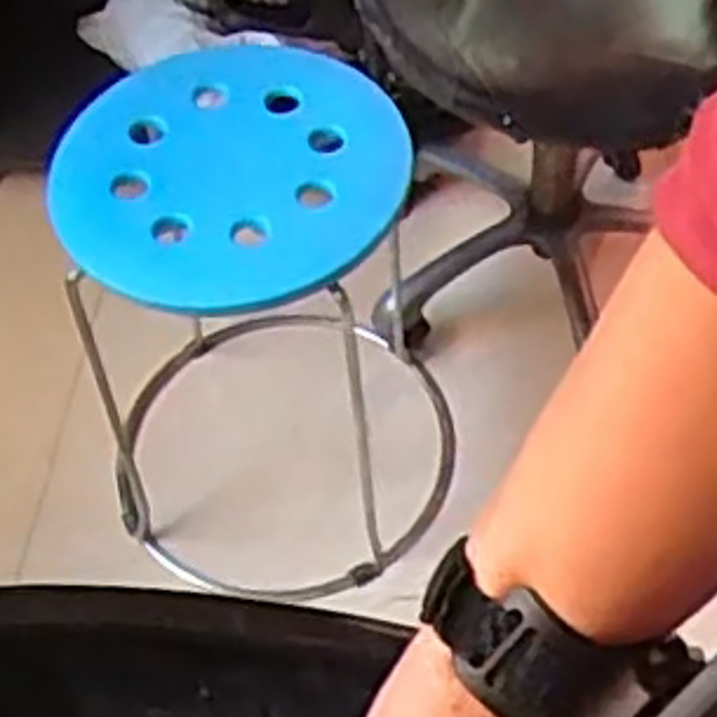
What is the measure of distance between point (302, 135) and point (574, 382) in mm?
824

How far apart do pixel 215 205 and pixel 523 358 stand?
586 mm

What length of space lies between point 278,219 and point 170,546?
0.48m

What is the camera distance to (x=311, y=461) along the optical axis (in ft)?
4.89

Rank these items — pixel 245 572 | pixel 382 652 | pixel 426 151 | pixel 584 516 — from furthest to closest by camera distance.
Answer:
pixel 426 151 > pixel 245 572 > pixel 382 652 > pixel 584 516

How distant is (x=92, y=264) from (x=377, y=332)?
515mm

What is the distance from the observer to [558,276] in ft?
4.99

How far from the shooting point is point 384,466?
5.272ft

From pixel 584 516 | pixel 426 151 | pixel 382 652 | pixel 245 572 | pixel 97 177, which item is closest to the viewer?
pixel 584 516

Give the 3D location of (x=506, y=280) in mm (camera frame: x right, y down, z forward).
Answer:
(176, -92, 1551)

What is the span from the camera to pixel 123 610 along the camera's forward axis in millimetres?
492

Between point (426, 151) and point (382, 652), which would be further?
point (426, 151)

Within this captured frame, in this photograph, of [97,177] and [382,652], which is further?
[97,177]

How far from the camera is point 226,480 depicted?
1460 mm

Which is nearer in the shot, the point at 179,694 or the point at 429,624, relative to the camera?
the point at 429,624

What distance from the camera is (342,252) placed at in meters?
1.07

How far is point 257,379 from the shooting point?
1530 millimetres

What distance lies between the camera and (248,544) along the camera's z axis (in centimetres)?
142.3

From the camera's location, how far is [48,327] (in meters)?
1.75

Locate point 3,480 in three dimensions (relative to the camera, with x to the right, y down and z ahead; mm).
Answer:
(-477, 164, 1765)

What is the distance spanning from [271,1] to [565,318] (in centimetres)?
55.1

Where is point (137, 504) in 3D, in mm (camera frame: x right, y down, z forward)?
(-236, 155, 1405)

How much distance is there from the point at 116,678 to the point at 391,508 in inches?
44.11
